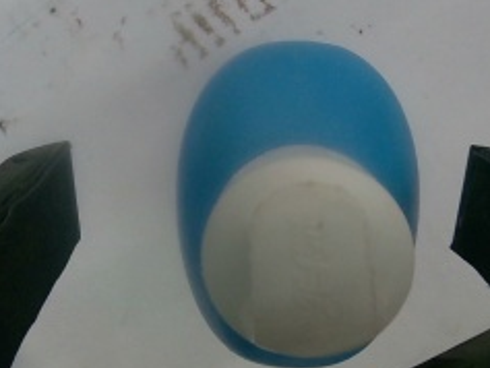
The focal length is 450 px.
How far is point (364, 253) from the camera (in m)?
0.060
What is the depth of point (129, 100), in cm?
26.0
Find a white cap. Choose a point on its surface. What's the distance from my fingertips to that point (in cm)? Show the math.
Where the fingertips would meet: pixel (257, 162), depth ≈ 11.4 cm
White cap: pixel (309, 247), depth ≈ 6.0 cm
Forward = object depth - fingertip depth = 6.0 - 11.4 = -5.4 cm
Right of the fingertips ≈ 0.2 cm
Down from the fingertips ≈ 0.8 cm
Distance = √(forward² + right² + down²) = √((-5.4)² + 0.2² + 0.8²) = 5.5 cm
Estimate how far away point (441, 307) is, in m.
0.261
